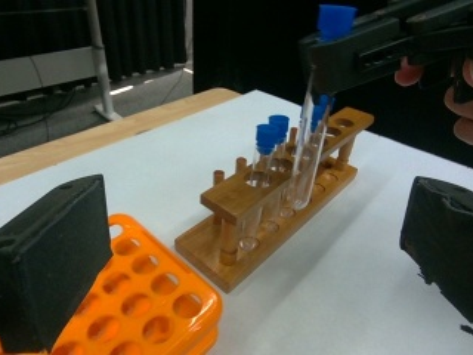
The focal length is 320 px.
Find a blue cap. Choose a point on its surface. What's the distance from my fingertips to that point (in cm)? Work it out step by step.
Where the fingertips would meet: at (252, 199), depth ~ 11.4 cm
Blue cap: at (336, 15), depth ~ 14.6 cm
Ahead = object depth - fingertip depth = 14.6 - 11.4 = 3.2 cm
Right of the fingertips ~ 4.1 cm
Down from the fingertips ~ -8.2 cm
Distance = sqrt(ahead**2 + right**2 + down**2) = sqrt(3.2**2 + 4.1**2 + (-8.2)**2) = 9.7 cm
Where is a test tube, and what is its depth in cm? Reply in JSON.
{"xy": [257, 181], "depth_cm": 24.8}
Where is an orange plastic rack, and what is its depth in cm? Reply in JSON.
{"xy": [150, 311], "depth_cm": 19.6}
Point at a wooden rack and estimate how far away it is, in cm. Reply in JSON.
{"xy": [206, 244], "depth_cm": 28.7}
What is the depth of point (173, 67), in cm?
259.5
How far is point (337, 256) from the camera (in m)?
0.30
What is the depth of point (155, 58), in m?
2.44
